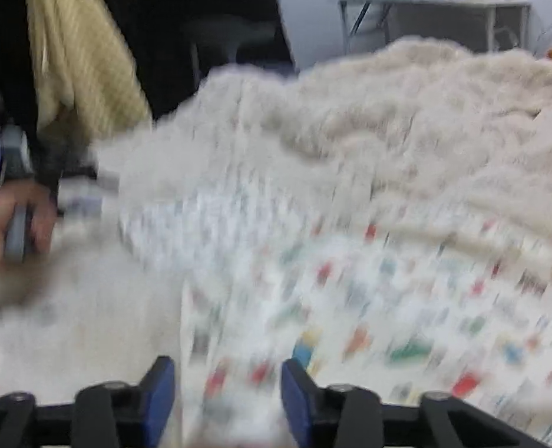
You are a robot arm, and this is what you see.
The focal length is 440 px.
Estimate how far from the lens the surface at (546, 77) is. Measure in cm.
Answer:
101.4 centimeters
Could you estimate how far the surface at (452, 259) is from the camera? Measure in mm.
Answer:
309 millimeters
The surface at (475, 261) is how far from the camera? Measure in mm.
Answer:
306 millimeters
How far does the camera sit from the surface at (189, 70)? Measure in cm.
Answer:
195.1 centimeters
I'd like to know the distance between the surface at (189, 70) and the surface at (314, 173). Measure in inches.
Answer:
57.0 inches
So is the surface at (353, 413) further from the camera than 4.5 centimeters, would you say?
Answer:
Yes
